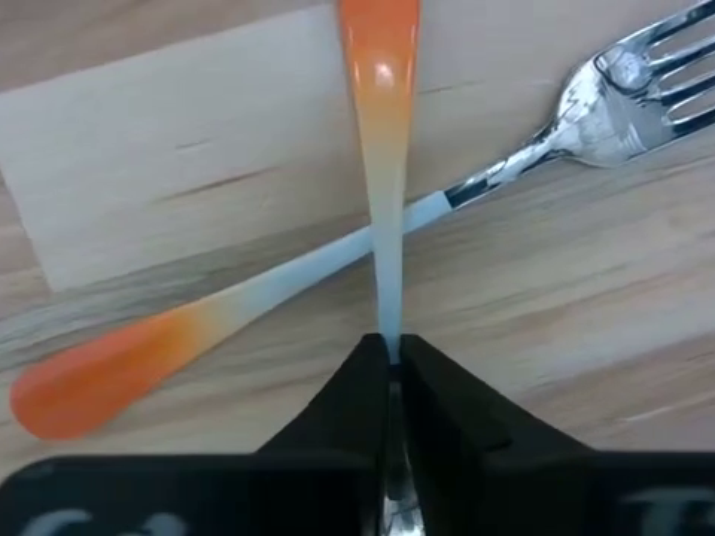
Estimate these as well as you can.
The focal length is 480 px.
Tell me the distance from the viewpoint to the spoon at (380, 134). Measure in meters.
The depth is 0.104 meters.
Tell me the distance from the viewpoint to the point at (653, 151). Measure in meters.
The depth is 0.112 meters.
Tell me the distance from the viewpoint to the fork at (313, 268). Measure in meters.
The depth is 0.112 meters.
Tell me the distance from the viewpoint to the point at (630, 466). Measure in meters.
The depth is 0.035 meters.
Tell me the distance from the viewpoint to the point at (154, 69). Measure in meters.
The depth is 0.101 meters.
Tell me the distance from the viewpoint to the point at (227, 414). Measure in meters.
The depth is 0.120 meters.
